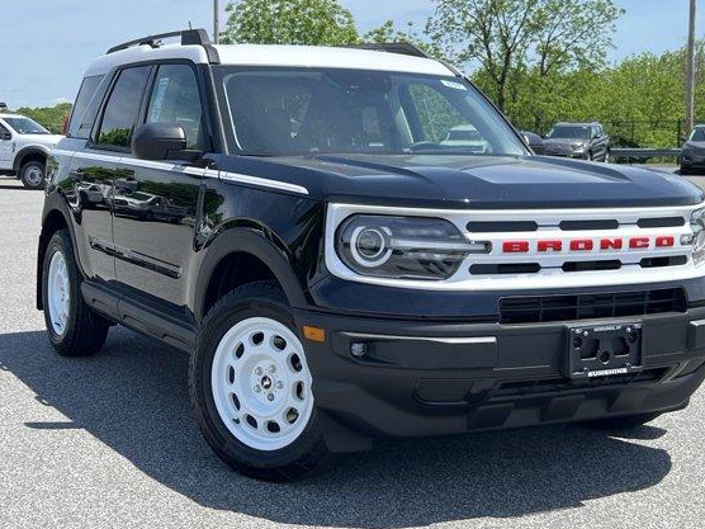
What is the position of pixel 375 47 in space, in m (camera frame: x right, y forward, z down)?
(0.14, 6.44, -1.25)

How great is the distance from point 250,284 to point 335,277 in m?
0.61

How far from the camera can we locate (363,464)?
472cm

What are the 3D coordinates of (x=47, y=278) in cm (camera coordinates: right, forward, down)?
(-197, 722, 9)

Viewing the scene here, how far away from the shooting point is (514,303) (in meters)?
4.02

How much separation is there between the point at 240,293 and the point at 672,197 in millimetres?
1779

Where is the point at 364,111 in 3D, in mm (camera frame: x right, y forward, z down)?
(60, 5498, -757)

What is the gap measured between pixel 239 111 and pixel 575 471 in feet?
7.26

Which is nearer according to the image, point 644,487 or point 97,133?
point 644,487

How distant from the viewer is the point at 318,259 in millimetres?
4088

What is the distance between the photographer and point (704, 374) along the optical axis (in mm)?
4664

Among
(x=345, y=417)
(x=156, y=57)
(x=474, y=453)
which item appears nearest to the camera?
(x=345, y=417)

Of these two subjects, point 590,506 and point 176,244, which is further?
point 176,244

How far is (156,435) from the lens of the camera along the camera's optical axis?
17.0 ft

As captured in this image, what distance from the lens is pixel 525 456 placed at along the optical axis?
4889 millimetres

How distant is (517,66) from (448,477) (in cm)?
4989

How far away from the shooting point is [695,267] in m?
4.52

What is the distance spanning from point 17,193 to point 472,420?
74.5ft

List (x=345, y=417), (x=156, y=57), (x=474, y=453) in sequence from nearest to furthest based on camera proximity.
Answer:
(x=345, y=417) → (x=474, y=453) → (x=156, y=57)

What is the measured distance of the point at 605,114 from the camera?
55284mm

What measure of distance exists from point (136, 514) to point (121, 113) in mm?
2918

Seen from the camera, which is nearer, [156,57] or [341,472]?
[341,472]

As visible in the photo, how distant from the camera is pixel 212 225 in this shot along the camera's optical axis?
4.81m
